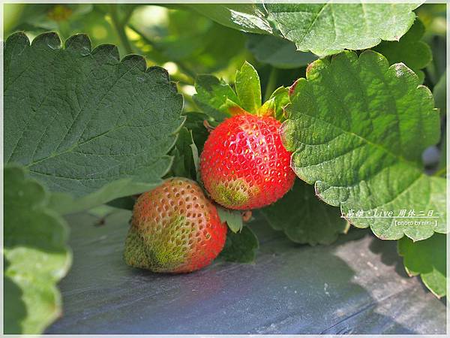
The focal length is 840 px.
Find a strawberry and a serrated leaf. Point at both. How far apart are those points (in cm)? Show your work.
Strawberry: pixel (174, 229), depth ≈ 26.7 cm
Serrated leaf: pixel (367, 143), depth ≈ 28.4 cm
Gap across the image ≈ 7.0 cm
Depth gap = 28.4 − 26.7 = 1.7 cm
Straight-line distance = √(gap across the image² + depth gap²) = √(7.0² + 1.7²) = 7.2 cm
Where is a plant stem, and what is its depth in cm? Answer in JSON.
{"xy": [120, 29], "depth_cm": 36.7}
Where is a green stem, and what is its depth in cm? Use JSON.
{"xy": [159, 49], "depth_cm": 41.2}
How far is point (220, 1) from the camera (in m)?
0.289
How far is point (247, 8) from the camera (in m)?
0.281
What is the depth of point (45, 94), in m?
0.266
